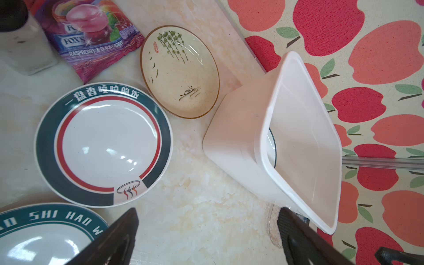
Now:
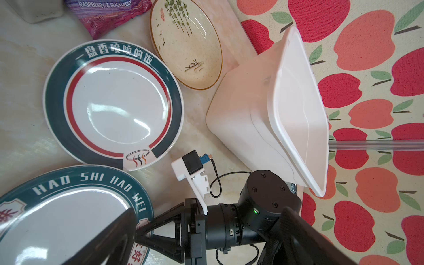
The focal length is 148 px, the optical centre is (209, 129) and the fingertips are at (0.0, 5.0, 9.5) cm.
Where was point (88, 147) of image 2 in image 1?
[77, 185]
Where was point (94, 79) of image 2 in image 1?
[84, 119]
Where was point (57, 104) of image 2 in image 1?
[48, 147]
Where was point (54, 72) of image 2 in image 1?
[45, 119]
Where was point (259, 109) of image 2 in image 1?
[248, 149]
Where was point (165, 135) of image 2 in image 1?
[155, 164]
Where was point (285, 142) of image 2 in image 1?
[277, 185]
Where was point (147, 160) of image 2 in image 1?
[138, 191]
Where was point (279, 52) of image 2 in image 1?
[272, 84]
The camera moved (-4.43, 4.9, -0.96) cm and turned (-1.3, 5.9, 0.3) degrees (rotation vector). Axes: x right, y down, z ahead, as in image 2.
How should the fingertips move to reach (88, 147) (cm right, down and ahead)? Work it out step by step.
Same point in image 1: (77, 185)
Lens distortion: small
Corrected for the turn = (77, 185) rotated by (1.3, -5.9, -0.3) degrees = (49, 188)
Disparity in y = 188 - 147 = 41 px
Pixels from centre = 188 - 129 = 59 px
Depth = (focal length * move down - pixels from centre * move ahead) / disparity = (148 * 4.9 - 59 * (-0.96)) / 41 = (725.2 - (-56.64)) / 41 = 781.84 / 41 = 19.1 cm
Right of the camera ≈ -15.6 cm
Down from the camera ≈ 2.1 cm
From the fingertips = (right, down, depth) - fingertips = (-15.6, 2.1, 19.1) - (0.0, 5.0, 9.5) = (-15.6, -2.9, 9.6) cm
Would the fingertips close on that exact spot? no
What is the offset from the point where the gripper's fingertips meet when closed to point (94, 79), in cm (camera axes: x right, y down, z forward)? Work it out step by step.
Same point in image 1: (84, 119)
Lens distortion: small
Corrected for the turn = (84, 119) rotated by (1.3, -5.9, -0.3) degrees = (55, 115)
Disparity in x = 55 - 94 = -39 px
Pixels from centre = 55 - 209 = -154 px
Depth = (focal length * move right - pixels from centre * move ahead) / disparity = (148 * (-4.43) - (-154) * (-0.96)) / (-39) = (-655.64 - 147.84) / (-39) = -803.48 / (-39) = 20.6 cm
Right of the camera ≈ -15.9 cm
Down from the camera ≈ -6.6 cm
From the fingertips = (right, down, depth) - fingertips = (-15.9, -6.6, 20.6) - (0.0, 5.0, 9.5) = (-15.9, -11.6, 11.1) cm
Would the fingertips close on that exact spot? no
